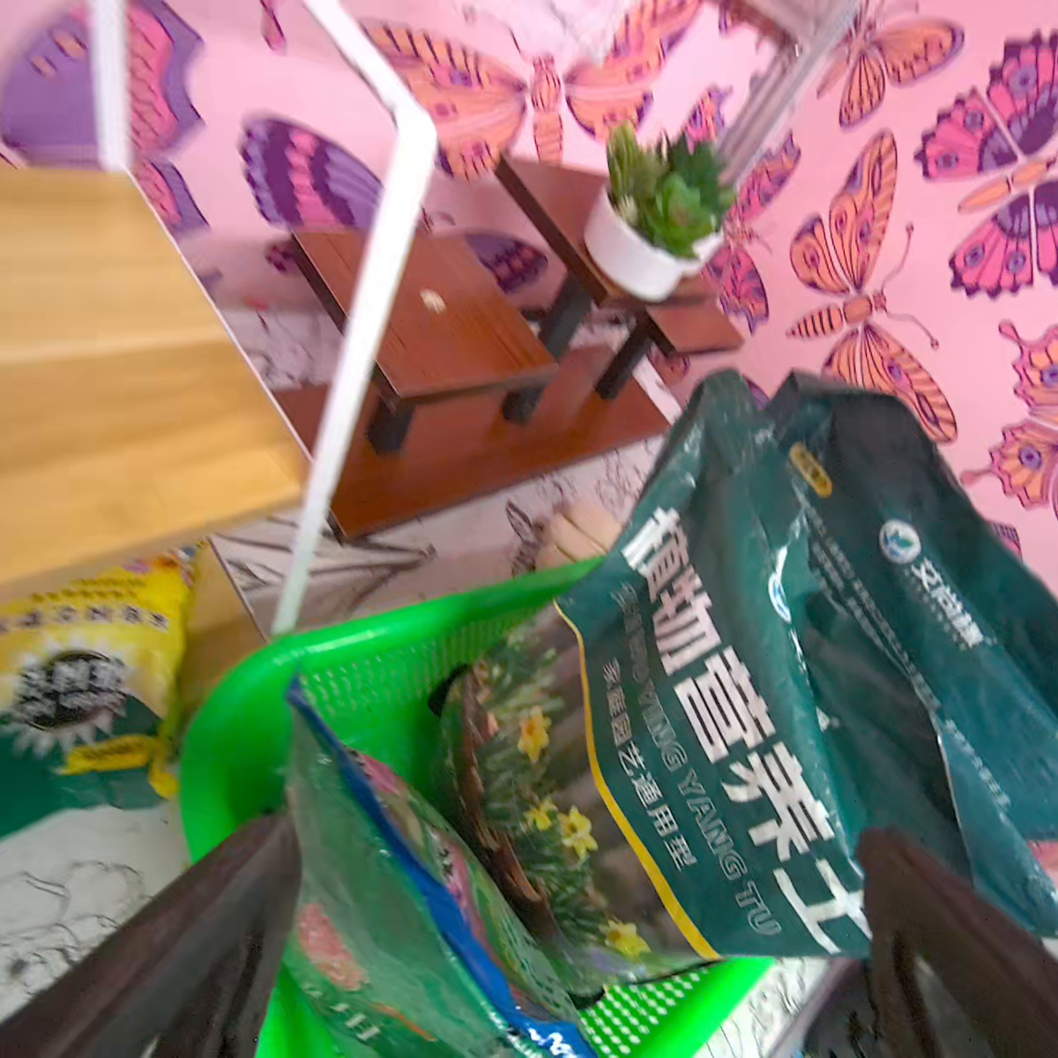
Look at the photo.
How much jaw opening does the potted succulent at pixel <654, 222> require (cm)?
Approximately 9 centimetres.

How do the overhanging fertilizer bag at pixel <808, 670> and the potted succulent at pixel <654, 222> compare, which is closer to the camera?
The overhanging fertilizer bag.

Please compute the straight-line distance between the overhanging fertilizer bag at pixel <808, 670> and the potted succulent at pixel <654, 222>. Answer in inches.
They're about 11 inches apart.

